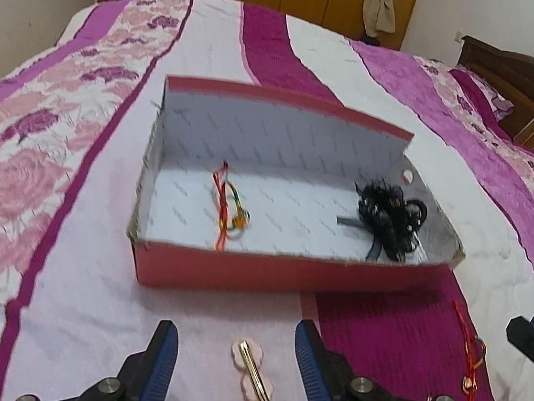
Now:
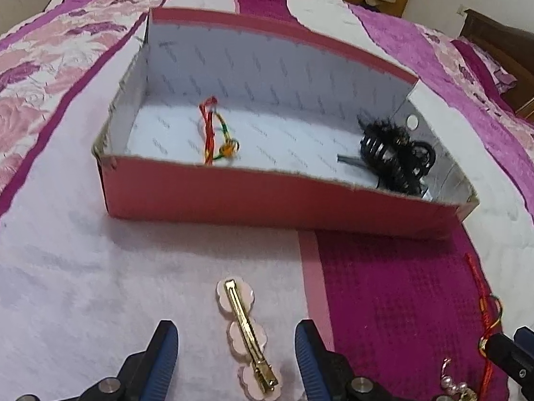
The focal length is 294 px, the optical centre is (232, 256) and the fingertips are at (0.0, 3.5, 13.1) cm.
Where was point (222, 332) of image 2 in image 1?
[237, 383]
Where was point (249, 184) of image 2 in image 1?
[259, 265]
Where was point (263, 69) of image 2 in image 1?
[270, 133]
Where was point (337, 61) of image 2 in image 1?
[338, 124]
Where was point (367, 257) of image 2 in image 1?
[360, 314]
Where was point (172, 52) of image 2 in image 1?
[186, 118]
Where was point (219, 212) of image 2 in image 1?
[233, 283]
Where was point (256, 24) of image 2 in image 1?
[263, 93]
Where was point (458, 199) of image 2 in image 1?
[445, 254]
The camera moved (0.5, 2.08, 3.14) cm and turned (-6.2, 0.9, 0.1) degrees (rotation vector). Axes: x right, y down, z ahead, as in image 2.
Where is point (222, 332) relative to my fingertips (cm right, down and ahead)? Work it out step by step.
Match in image 1: (237, 383)
Lens distortion: too large to triangulate
Estimated depth ≈ 13.8 cm
Right of the camera = (x - centre x) * depth / focal length = (222 - 232) * 13.8 / 294 = -0.5 cm
Down from the camera = (y - centre y) * depth / focal length = (332 - 256) * 13.8 / 294 = 3.6 cm
Offset = (right, down, depth) - fingertips = (-0.5, 3.6, 13.8) - (0.0, 3.5, 13.1) = (-0.5, 0.1, 0.7) cm
Is that point where the fingertips would close? maybe
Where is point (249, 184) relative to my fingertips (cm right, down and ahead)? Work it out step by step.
Match in image 1: (259, 265)
Lens distortion: small
Corrected for the turn = (259, 265) rotated by (6.2, -0.9, -0.1) degrees = (254, 233)
Shift in y = 233 - 184 = 49 px
Pixels from centre = 233 - 256 = -23 px
Depth = (focal length * move down - pixels from centre * move ahead) / shift = (294 * 2.08 - (-23) * 3.14) / 49 = (611.52 - (-72.22)) / 49 = 683.74 / 49 = 14.0 cm
Right of the camera = (x - centre x) * depth / focal length = (249 - 232) * 14.0 / 294 = 0.8 cm
Down from the camera = (y - centre y) * depth / focal length = (184 - 256) * 14.0 / 294 = -3.4 cm
Offset = (right, down, depth) - fingertips = (0.8, -3.4, 14.0) - (0.0, 3.5, 13.1) = (0.8, -6.9, 0.9) cm
Is that point where the fingertips would close? no
